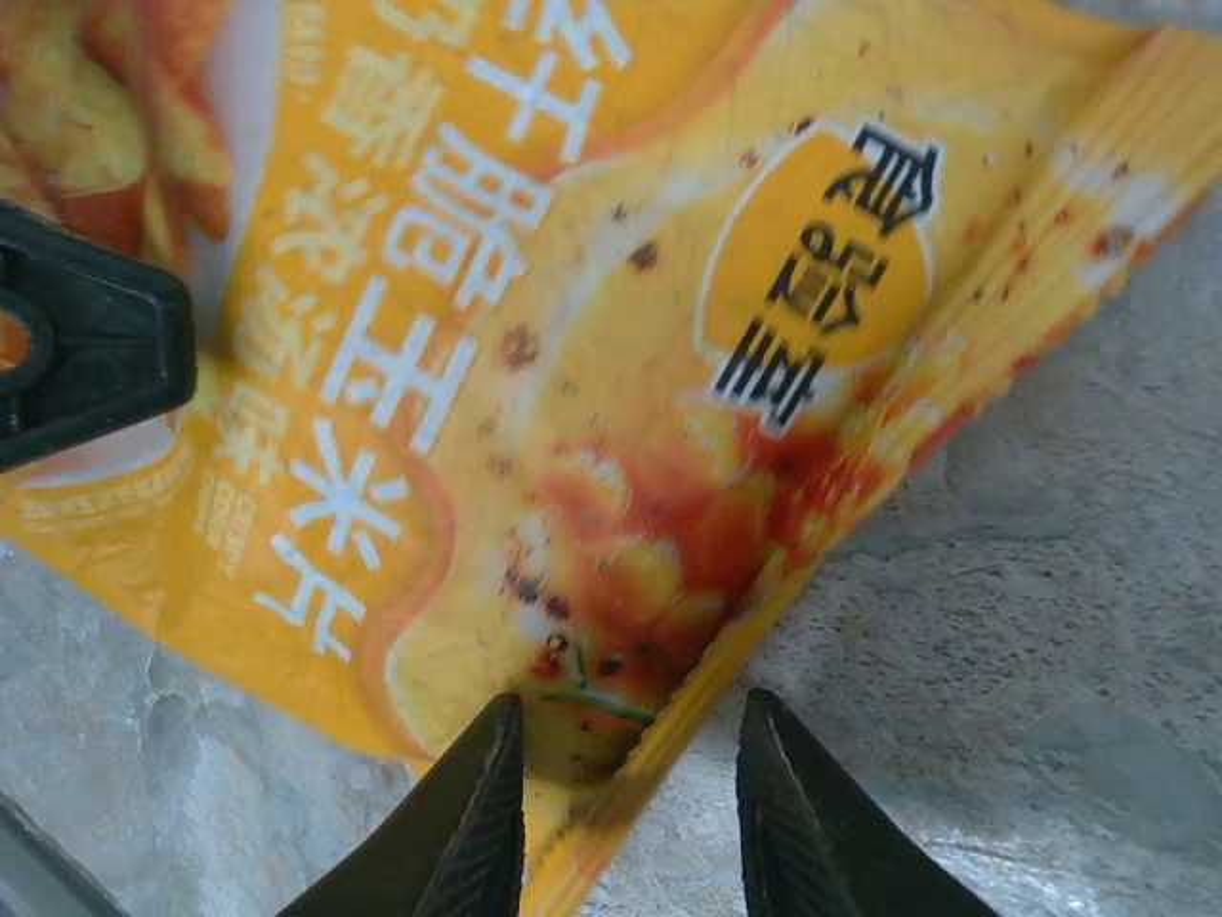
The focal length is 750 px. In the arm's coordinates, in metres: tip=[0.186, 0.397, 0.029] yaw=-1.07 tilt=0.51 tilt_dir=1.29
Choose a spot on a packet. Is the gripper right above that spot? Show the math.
Packet: pixel (608, 295)
Spot straight below the gripper: (642, 722)
Offset right in the picture ~ -0.002 m
Offset up in the picture ~ 0.055 m
Picture right, in the arm's axes = (cos(yaw), sin(yaw)) = (cos(-1.07), sin(-1.07)) = (0.480, -0.877)
Picture up, in the arm's axes = (-sin(yaw), cos(yaw)) = (0.877, 0.480)
Move = offset right * picture right + offset up * picture up = -0.002 * (0.480, -0.877) + 0.055 * (0.877, 0.480) = (0.047, 0.028) m
New position = tip + move = (0.186, 0.397) + (0.047, 0.028) = (0.233, 0.425) m
Distance to move = sqrt(0.047**2 + 0.028**2) = 0.055 m
Lined up (within 0.02 m)? 0.055 >= 0.02, so no
